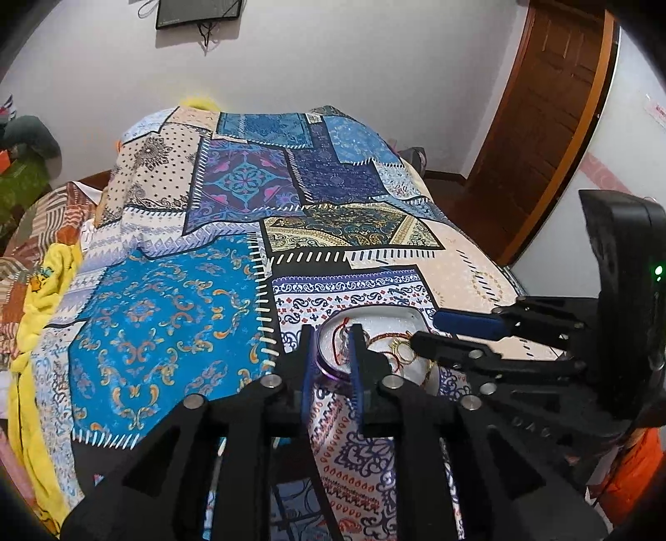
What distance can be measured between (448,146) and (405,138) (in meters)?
0.44

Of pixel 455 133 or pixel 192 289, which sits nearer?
pixel 192 289

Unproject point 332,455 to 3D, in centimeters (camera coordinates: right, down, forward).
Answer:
(-0.1, 13.2, 14.6)

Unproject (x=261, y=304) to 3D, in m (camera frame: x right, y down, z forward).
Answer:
(-0.063, 0.031, 0.216)

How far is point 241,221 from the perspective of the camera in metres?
0.35

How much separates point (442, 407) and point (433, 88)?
184.2 centimetres

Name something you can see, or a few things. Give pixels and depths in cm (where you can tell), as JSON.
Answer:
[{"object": "patchwork bedspread", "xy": [175, 316], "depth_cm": 19.3}, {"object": "wooden door", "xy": [554, 100]}, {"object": "yellow cloth", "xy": [46, 291]}]

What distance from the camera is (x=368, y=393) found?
0.238 ft

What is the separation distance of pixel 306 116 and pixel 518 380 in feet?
2.53

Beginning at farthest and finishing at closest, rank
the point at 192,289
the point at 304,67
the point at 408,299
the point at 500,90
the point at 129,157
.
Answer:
the point at 500,90 > the point at 304,67 > the point at 129,157 > the point at 408,299 > the point at 192,289

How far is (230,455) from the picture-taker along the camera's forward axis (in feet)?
0.15

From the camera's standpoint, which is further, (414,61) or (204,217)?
(414,61)

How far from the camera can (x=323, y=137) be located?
61.7 centimetres

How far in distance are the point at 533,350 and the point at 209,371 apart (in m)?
0.35

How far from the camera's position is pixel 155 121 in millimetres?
411

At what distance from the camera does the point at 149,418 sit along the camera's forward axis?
0.408ft

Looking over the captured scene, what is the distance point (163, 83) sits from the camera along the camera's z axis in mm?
778

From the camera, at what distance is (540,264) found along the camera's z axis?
0.93m
